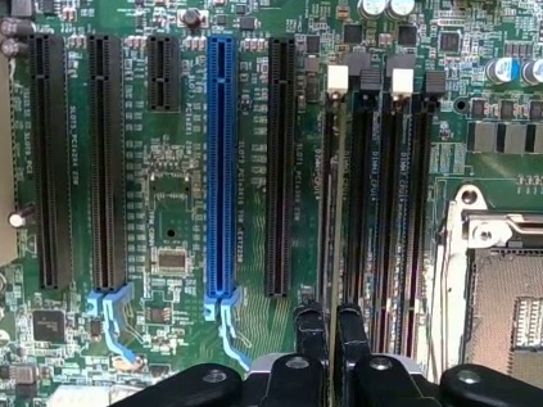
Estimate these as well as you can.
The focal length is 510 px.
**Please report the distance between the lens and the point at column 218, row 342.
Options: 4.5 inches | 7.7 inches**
7.7 inches

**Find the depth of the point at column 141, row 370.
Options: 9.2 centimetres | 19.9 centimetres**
19.9 centimetres

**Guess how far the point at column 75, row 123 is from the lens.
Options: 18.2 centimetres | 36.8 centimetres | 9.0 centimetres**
18.2 centimetres

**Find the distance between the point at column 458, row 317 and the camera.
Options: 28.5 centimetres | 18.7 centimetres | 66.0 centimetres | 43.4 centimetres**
18.7 centimetres

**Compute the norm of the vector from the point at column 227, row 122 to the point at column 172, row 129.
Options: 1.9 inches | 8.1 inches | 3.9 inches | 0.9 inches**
0.9 inches

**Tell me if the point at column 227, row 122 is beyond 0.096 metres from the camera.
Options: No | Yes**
Yes

